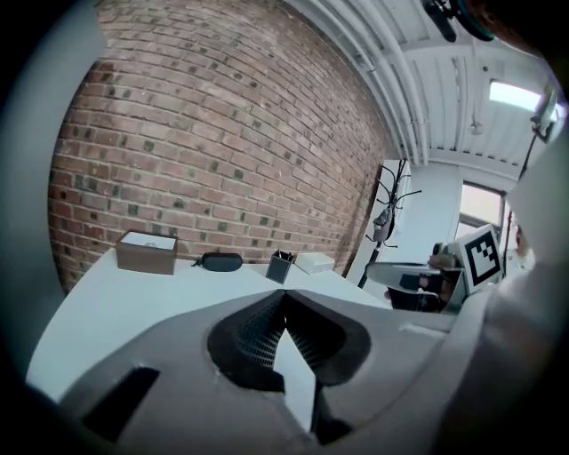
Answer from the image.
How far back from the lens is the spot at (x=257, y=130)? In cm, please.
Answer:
51 cm
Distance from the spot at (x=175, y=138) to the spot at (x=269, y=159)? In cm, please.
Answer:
40 cm
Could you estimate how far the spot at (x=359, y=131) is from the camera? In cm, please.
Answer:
92 cm
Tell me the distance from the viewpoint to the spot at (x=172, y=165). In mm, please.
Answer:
375 mm
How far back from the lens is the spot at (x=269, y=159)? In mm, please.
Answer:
584 mm
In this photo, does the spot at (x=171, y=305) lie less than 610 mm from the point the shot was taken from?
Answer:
yes
